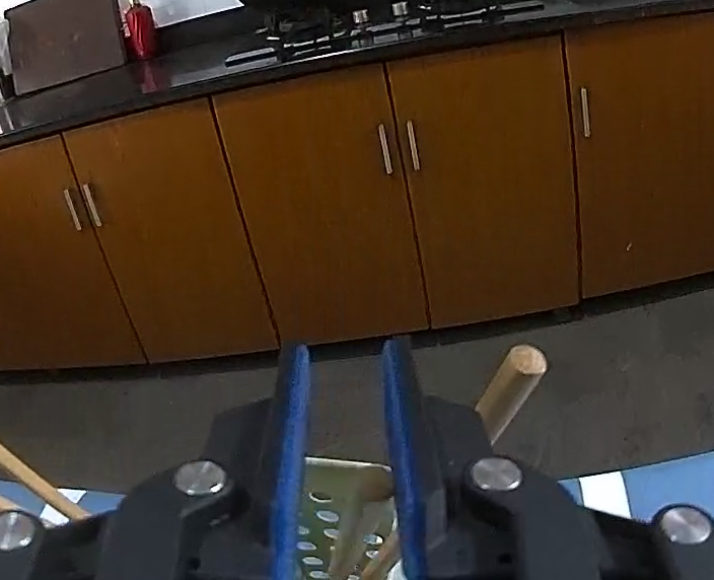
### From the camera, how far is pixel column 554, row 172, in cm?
Pixel column 554, row 172 sits about 131.4 centimeters away.

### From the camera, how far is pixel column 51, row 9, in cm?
Pixel column 51, row 9 sits about 161.8 centimeters away.

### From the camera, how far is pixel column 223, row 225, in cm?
Pixel column 223, row 225 sits about 140.3 centimeters away.

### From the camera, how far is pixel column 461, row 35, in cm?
Pixel column 461, row 35 sits about 116.7 centimeters away.

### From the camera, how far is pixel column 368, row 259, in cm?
Pixel column 368, row 259 sits about 144.2 centimeters away.

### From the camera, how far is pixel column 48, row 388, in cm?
Pixel column 48, row 388 sits about 168.5 centimeters away.

